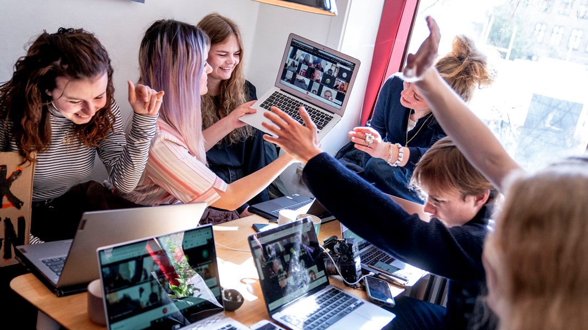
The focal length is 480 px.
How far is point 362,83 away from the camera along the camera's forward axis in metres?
3.55

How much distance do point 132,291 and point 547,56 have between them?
113 inches

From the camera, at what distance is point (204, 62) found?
205 centimetres

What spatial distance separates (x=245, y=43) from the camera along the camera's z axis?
3.50m

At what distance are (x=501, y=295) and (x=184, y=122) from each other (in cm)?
148

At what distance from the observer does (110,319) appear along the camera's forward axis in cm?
107

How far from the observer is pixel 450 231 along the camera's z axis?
4.33 ft

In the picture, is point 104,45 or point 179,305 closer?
point 179,305

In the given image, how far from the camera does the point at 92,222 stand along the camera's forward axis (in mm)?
1185

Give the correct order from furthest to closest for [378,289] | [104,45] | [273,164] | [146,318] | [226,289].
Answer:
[104,45] > [273,164] > [378,289] > [226,289] > [146,318]

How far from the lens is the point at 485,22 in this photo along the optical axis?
10.5 feet

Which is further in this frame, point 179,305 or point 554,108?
point 554,108

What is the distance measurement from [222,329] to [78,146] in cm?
99

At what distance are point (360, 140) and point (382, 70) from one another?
1401 mm

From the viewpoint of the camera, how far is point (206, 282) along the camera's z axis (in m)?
1.29

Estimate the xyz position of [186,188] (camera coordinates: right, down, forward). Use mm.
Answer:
(-408, 88, 1820)

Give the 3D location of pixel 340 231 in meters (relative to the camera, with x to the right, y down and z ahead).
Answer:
(0.20, 0.29, 2.07)

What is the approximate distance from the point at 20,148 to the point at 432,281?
6.76 ft

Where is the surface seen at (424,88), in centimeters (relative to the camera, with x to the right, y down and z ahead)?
(33, -19, 123)

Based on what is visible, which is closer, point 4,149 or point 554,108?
point 4,149

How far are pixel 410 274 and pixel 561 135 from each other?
1.77 meters

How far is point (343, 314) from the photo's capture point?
1.45 metres

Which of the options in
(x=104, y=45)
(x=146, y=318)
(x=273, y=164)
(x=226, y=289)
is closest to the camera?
(x=146, y=318)
